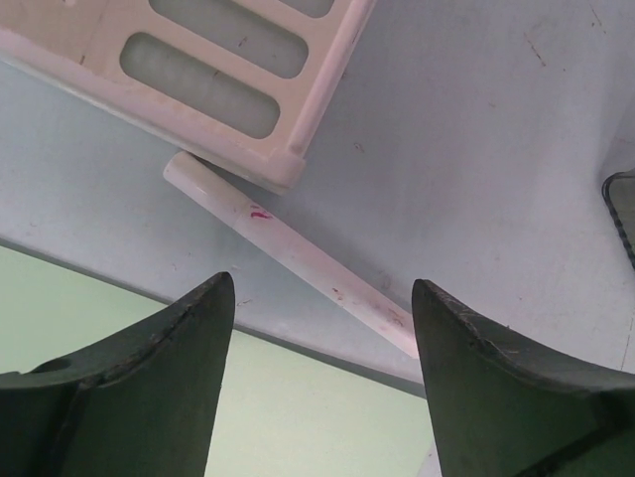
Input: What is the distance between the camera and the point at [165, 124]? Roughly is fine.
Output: It's roughly 3 inches from the lens.
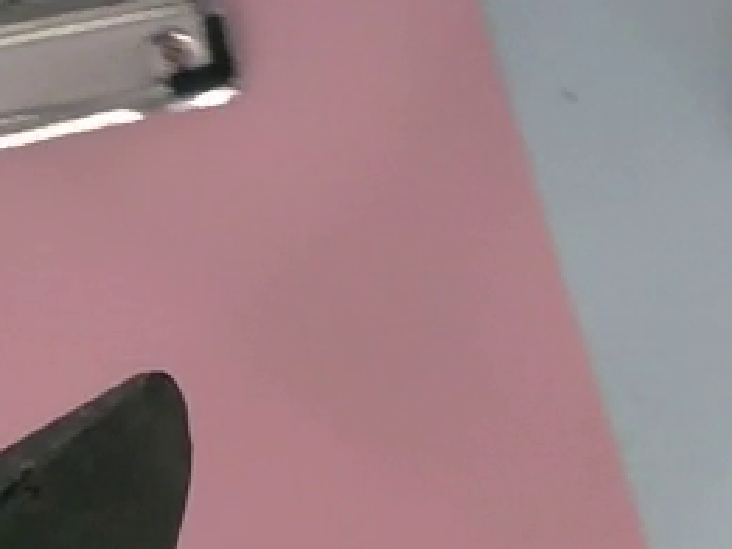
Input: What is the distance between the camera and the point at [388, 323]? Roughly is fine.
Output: It's roughly 11 inches from the lens.
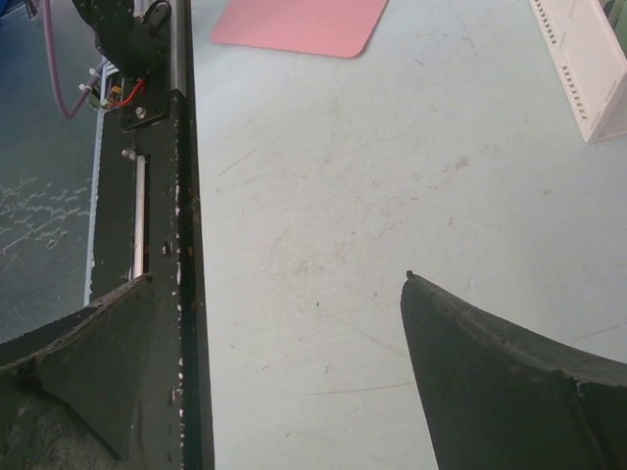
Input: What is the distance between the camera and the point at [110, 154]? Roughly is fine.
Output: It's roughly 21 inches from the lens.
